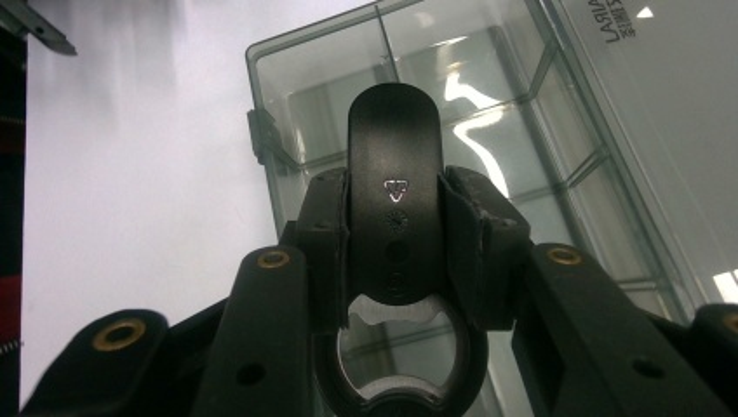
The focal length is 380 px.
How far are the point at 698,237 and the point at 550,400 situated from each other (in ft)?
0.46

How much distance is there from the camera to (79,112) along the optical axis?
0.25 meters

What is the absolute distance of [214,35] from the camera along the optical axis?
240 millimetres

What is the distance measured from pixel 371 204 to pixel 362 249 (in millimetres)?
11

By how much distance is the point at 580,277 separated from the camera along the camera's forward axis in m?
0.06

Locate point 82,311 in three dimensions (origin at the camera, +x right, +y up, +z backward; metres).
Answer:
(-0.158, -0.058, -0.208)

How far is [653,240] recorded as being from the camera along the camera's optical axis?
15.8cm

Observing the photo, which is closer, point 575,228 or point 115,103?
point 575,228

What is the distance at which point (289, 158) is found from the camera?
7.95 inches

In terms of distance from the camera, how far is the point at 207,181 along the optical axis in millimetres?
213

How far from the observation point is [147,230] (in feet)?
0.70

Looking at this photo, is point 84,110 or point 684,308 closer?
point 684,308

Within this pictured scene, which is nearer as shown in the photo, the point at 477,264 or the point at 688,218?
the point at 477,264

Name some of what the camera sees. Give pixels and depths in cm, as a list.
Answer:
- black bottle opener (394, 204): 9.2 cm

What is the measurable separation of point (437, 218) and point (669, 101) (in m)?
0.15

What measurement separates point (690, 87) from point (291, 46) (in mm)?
183

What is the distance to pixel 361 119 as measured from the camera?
0.10 metres

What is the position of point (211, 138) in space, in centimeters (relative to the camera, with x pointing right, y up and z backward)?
(-9.1, 4.1, -22.0)
